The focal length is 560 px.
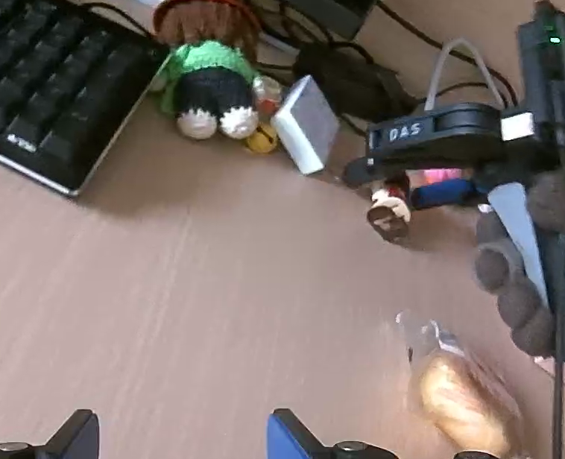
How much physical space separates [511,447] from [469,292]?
0.489 ft

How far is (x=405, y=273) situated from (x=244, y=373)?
167 mm

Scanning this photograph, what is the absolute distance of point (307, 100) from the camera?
0.395 meters

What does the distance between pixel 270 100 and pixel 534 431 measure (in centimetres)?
29.2

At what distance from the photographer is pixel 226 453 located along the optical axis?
0.216 m

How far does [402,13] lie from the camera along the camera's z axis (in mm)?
497

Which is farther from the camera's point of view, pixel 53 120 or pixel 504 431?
pixel 504 431

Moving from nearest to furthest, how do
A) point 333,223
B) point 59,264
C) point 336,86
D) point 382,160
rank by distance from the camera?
point 59,264 → point 382,160 → point 333,223 → point 336,86

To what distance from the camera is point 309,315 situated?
298mm

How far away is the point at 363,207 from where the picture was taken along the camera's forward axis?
15.87 inches

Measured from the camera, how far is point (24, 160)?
0.784ft

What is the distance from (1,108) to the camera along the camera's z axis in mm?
233

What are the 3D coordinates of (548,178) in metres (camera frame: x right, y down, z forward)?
(0.134, -0.028, 0.257)

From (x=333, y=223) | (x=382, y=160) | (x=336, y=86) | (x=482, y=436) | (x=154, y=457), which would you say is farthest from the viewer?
(x=336, y=86)

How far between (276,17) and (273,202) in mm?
244

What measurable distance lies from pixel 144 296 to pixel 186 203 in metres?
0.073

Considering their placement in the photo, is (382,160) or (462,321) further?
(462,321)

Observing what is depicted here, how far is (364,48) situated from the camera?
1.712 ft

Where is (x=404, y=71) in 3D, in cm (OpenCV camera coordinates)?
(12.4, -15.7, 53.2)

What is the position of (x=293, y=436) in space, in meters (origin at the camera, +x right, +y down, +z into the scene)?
(0.003, 0.044, 0.115)

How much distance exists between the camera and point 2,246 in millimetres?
222

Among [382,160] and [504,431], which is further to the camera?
[382,160]

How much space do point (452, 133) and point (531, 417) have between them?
8.44 inches
